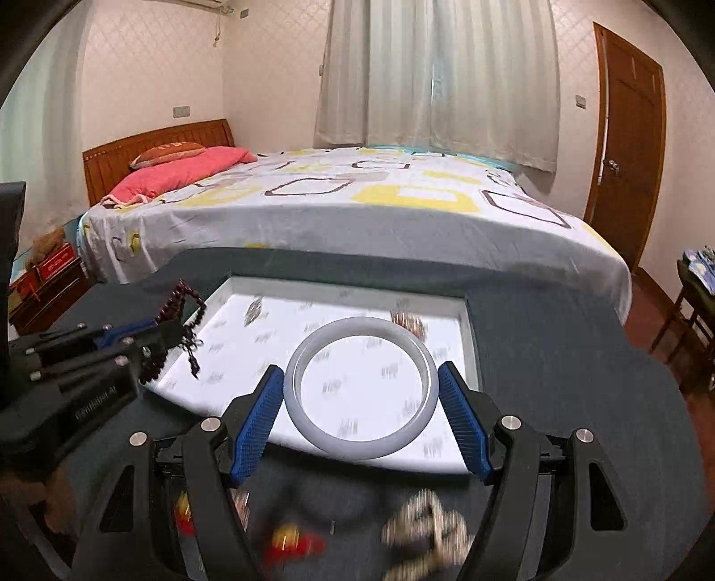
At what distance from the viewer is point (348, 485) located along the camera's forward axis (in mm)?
171

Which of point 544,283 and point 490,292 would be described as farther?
point 544,283

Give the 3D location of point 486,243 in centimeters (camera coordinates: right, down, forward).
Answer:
(22.4, -10.0, 44.6)

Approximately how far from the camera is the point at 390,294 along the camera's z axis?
0.33 meters

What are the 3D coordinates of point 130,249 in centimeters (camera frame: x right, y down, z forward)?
(-80.2, -17.6, 69.0)

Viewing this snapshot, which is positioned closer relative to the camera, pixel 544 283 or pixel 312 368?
pixel 312 368

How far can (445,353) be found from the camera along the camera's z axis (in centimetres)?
27.9

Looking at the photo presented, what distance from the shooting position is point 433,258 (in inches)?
18.89

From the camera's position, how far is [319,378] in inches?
10.07

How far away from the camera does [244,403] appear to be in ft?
0.28

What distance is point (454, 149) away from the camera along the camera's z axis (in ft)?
4.87

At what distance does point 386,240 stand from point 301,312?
232mm

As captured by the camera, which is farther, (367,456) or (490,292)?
(490,292)

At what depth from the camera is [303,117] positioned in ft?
5.44

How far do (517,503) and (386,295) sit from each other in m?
0.29

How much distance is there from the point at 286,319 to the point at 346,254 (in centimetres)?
21.0

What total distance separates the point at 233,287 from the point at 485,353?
13.74 inches
